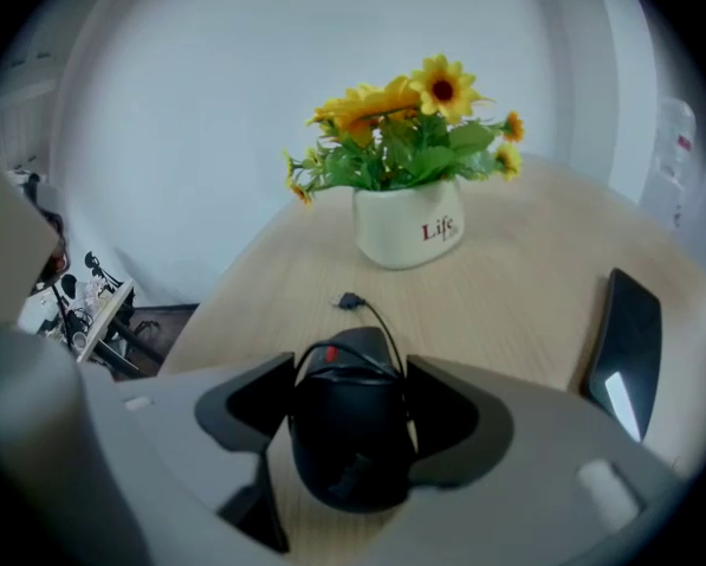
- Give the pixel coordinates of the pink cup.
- I don't see the pink cup anywhere in the frame.
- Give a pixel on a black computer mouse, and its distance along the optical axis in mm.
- (349, 431), 79mm
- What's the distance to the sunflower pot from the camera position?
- The camera is 147mm from the sunflower pot.
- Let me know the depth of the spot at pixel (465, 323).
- 120mm or so.
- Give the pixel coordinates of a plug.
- (349, 301)
